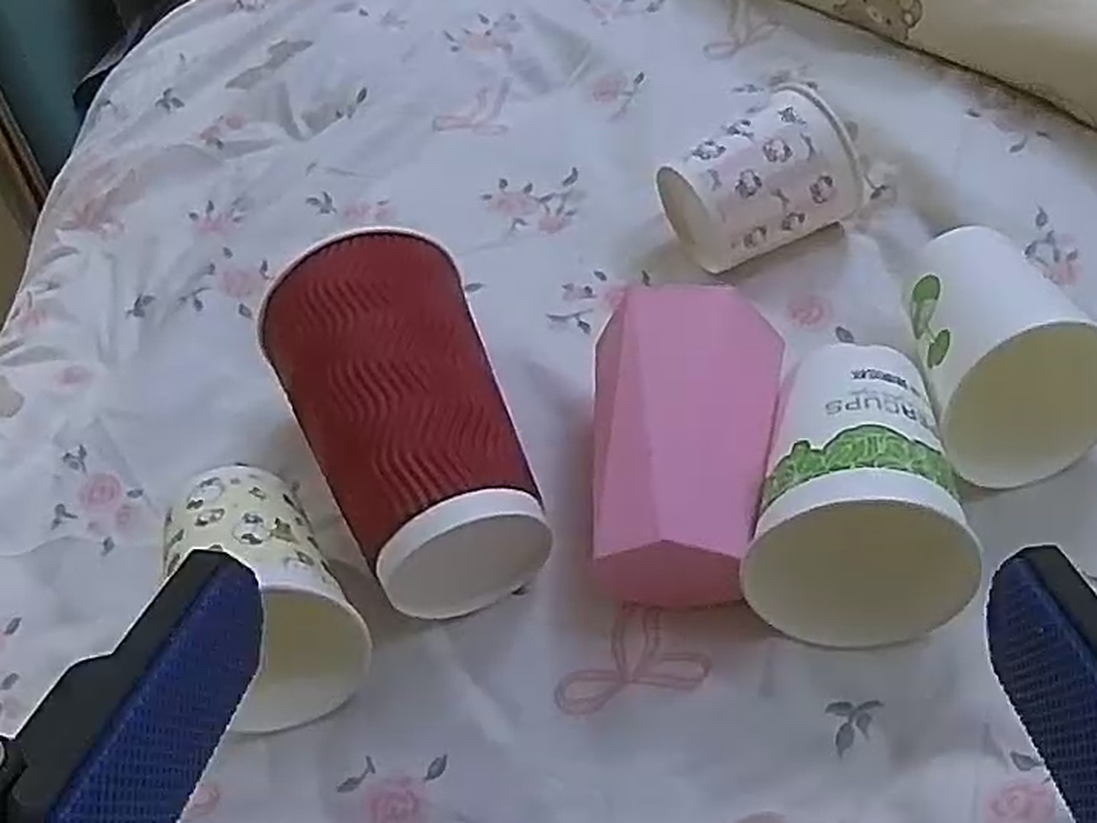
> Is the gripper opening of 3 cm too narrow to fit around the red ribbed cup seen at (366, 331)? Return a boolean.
True
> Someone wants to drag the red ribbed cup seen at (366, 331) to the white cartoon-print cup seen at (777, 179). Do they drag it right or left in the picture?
Right
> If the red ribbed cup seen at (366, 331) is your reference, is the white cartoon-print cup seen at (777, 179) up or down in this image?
Up
